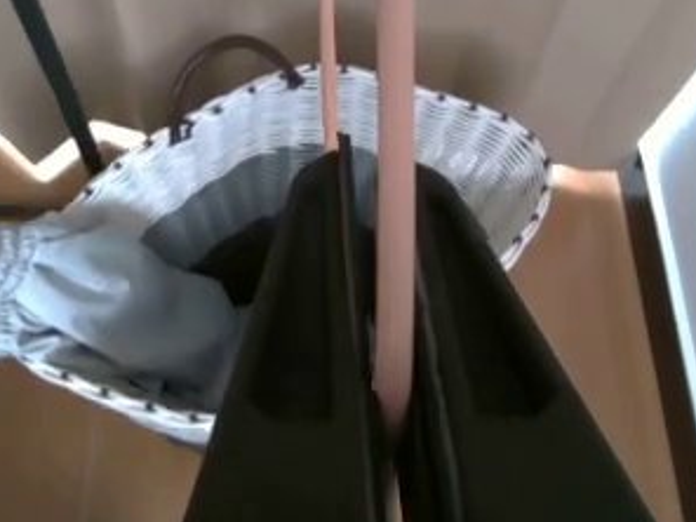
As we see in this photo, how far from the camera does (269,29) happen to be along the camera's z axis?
946 millimetres

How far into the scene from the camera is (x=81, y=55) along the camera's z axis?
1.07m

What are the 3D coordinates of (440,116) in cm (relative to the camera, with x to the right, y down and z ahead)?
(10.0, -15.6, 82.6)

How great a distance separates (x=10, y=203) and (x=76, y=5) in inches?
14.74

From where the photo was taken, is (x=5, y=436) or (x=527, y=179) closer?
(x=527, y=179)

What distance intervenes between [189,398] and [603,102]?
71.8 centimetres

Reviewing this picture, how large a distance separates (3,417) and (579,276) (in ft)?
2.92

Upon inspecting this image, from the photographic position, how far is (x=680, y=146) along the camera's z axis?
44.26 inches

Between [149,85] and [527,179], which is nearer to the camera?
[527,179]

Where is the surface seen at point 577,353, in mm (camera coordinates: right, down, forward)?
(343, 138, 1181)

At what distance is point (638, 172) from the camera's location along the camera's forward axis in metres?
1.25

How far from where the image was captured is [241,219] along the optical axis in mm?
1018

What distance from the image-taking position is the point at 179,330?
88.9cm

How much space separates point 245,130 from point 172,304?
0.721 ft

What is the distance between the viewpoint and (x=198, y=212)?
3.032ft

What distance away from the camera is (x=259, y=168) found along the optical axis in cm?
93.4

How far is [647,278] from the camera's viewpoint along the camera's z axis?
1.21 metres

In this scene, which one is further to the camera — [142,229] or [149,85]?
[149,85]

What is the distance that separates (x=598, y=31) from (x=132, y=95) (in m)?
0.66

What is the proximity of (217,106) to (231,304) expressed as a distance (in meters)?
0.35

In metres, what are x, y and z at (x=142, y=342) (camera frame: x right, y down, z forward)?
(-0.211, 0.083, 0.784)
